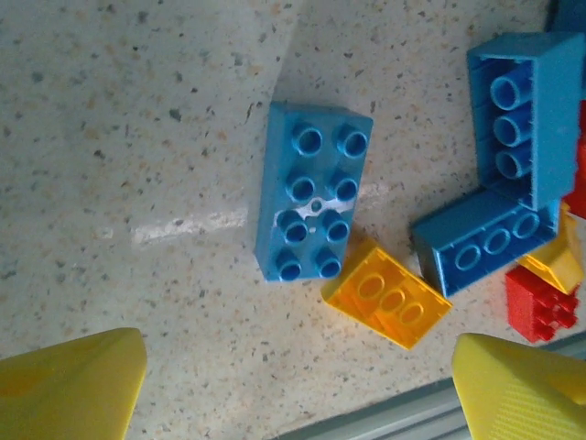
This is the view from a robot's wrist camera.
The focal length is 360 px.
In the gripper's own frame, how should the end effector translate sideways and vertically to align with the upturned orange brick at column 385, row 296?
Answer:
right: 3.8cm; down: 2.8cm
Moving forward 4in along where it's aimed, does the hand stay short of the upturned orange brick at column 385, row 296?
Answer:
nope
